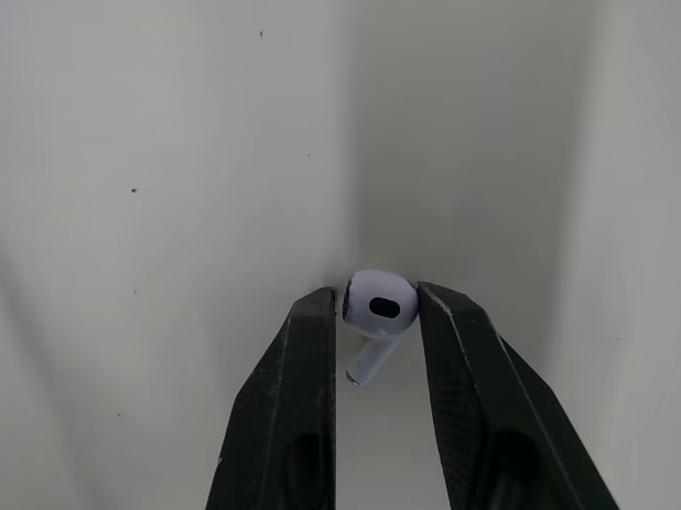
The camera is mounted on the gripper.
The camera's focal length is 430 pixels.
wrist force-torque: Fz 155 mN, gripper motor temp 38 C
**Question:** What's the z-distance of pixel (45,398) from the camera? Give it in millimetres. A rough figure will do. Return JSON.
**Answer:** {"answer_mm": 114}

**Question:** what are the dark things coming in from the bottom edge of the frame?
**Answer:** gripper fingers

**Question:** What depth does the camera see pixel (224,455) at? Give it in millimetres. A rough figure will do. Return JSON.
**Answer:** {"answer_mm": 60}

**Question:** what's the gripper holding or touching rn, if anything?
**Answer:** a white earbud

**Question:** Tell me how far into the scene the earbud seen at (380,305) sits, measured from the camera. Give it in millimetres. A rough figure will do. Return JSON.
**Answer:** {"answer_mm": 93}

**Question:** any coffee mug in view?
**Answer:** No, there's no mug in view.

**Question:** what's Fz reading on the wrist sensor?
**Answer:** Fz is reading 155 mN.

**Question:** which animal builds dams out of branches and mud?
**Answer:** Beavers build dams out of branches and mud.

